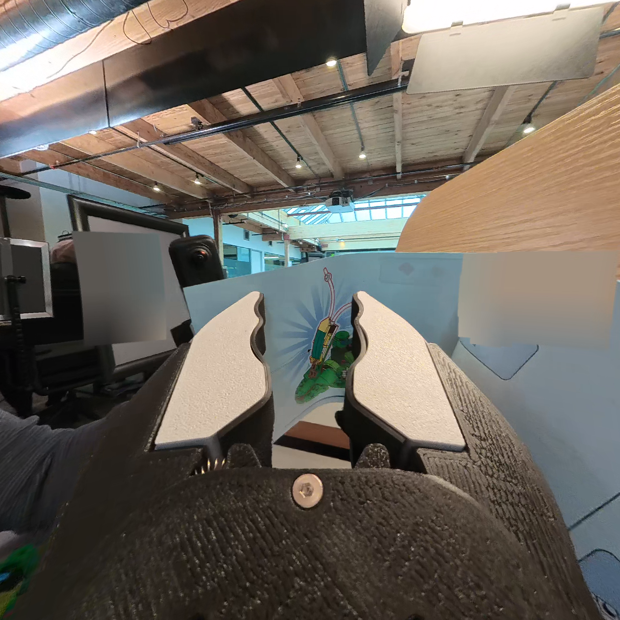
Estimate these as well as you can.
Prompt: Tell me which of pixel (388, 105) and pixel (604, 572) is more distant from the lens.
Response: pixel (388, 105)

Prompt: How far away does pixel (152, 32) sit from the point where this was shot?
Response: 191.6 cm

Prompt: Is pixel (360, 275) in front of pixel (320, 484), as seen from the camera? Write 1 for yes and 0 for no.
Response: 0

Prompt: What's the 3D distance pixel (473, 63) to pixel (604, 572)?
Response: 54.4 cm

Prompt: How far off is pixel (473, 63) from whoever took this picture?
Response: 37.3 cm

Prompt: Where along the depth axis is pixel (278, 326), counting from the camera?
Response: 14.1 cm

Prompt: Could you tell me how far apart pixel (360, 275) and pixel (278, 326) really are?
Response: 5.8 cm

